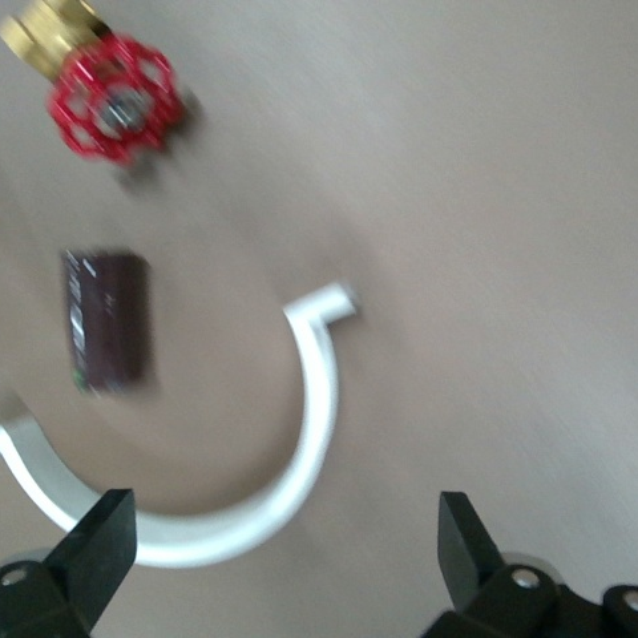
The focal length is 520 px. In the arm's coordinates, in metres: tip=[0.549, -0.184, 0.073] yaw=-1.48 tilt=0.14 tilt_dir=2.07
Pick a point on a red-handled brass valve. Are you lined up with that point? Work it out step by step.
Red-handled brass valve: pixel (109, 100)
Going straight down, the gripper lands at: (310, 454)
Gap right in the picture ≈ -0.070 m
Gap up in the picture ≈ 0.142 m
Picture right, in the arm's axes = (cos(yaw), sin(yaw)) = (cos(-1.48), sin(-1.48)) = (0.091, -0.996)
Picture up, in the arm's axes = (-sin(yaw), cos(yaw)) = (0.996, 0.091)
Move = gap right × picture right + gap up × picture up = -0.070 × (0.091, -0.996) + 0.142 × (0.996, 0.091) = (0.135, 0.083) m
New position = tip + move = (0.549, -0.184) + (0.135, 0.083) = (0.684, -0.101) m
Length of the move = √(0.135² + 0.083²) = 0.158 m
Lined up (within 0.02 m)? 0.158 ≥ 0.02, so no
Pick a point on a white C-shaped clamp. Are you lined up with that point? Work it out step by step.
White C-shaped clamp: pixel (313, 400)
Going straight down, the gripper lands at: (310, 454)
Gap right in the picture ≈ 0.002 m
Gap up in the picture ≈ 0.023 m
Picture right, in the arm's axes = (cos(yaw), sin(yaw)) = (cos(-1.48), sin(-1.48)) = (0.091, -0.996)
Picture up, in the arm's axes = (-sin(yaw), cos(yaw)) = (0.996, 0.091)
Move = gap right × picture right + gap up × picture up = 0.002 × (0.091, -0.996) + 0.023 × (0.996, 0.091) = (0.023, 0.000) m
New position = tip + move = (0.549, -0.184) + (0.023, 0.000) = (0.572, -0.184) m
Length of the move = √(0.023² + 0.000²) = 0.023 m
Lined up (within 0.02 m)? 0.023 ≥ 0.02, so no
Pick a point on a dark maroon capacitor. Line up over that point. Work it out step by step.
Dark maroon capacitor: pixel (105, 323)
Going straight down, the gripper lands at: (310, 454)
Gap right in the picture ≈ -0.088 m
Gap up in the picture ≈ 0.055 m
Picture right, in the arm's axes = (cos(yaw), sin(yaw)) = (cos(-1.48), sin(-1.48)) = (0.091, -0.996)
Picture up, in the arm's axes = (-sin(yaw), cos(yaw)) = (0.996, 0.091)
Move = gap right × picture right + gap up × picture up = -0.088 × (0.091, -0.996) + 0.055 × (0.996, 0.091) = (0.047, 0.093) m
New position = tip + move = (0.549, -0.184) + (0.047, 0.093) = (0.596, -0.091) m
Length of the move = √(0.047² + 0.093²) = 0.104 m
Lined up to begin with (within 0.02 m)? 0.104 ≥ 0.02, so no
